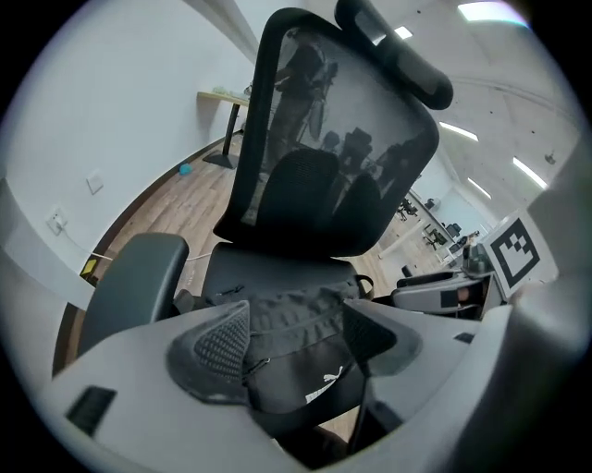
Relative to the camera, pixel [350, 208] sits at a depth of 32.3 cm.
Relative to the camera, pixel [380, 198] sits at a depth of 31.7 cm.
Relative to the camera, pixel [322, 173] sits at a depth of 26.4 cm.
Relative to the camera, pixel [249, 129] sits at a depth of 20.0 cm.
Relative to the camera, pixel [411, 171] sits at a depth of 28.7 cm.
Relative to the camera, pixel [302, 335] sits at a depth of 25.1 cm.
